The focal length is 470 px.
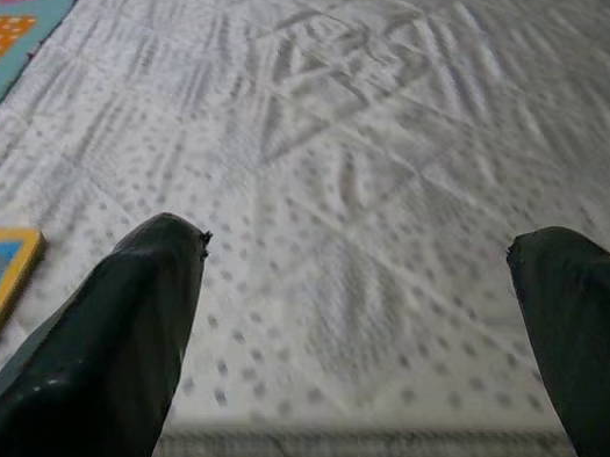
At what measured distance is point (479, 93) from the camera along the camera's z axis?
18.84 inches

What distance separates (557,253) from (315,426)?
20.0 cm

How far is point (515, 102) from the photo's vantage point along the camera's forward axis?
0.469 meters

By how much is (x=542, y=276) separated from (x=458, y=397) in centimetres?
20.0

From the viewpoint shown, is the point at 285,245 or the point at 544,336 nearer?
the point at 544,336

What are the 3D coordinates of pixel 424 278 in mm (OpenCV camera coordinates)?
(80, 34, 317)

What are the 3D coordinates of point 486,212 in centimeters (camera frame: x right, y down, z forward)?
(13.9, -1.2, 36.0)

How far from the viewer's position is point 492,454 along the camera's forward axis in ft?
0.816

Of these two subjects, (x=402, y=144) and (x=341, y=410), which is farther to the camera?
(x=402, y=144)

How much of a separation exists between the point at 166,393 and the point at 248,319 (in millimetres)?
213

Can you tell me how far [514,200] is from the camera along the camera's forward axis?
0.371 meters

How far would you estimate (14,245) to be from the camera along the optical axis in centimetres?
32.4

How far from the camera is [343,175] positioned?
0.385 metres

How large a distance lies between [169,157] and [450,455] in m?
0.299

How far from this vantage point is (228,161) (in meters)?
0.395

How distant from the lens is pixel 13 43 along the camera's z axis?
524 mm

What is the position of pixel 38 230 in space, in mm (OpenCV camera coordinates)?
(-182, 1, 332)

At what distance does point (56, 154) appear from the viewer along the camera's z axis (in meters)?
0.399

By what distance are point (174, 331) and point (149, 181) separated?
313 millimetres

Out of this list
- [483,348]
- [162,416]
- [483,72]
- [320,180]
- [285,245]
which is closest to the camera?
[162,416]

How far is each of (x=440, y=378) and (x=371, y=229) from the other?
0.118 meters

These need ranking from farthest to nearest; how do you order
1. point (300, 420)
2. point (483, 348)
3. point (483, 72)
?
point (483, 72)
point (483, 348)
point (300, 420)

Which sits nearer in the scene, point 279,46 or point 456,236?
point 456,236
